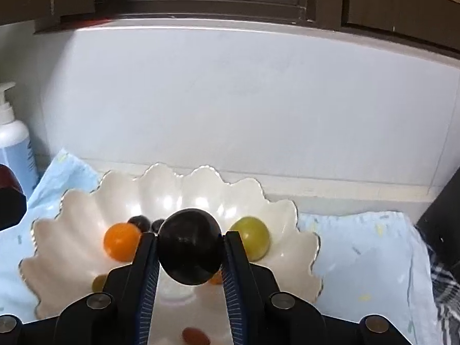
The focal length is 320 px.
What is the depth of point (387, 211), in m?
0.36
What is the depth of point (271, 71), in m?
0.35
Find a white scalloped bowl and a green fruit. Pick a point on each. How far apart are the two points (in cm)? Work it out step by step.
White scalloped bowl: pixel (69, 257), depth ≈ 31.2 cm
Green fruit: pixel (255, 234), depth ≈ 32.2 cm
Offset in the image plane ≈ 20.0 cm
Depth offset = 32.2 - 31.2 = 1.0 cm
Total distance = sqrt(offset in the image plane^2 + depth offset^2) = sqrt(20.0^2 + 1.0^2) = 20.0 cm
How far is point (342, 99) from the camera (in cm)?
35.5
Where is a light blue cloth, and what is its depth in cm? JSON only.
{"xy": [372, 262], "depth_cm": 32.4}
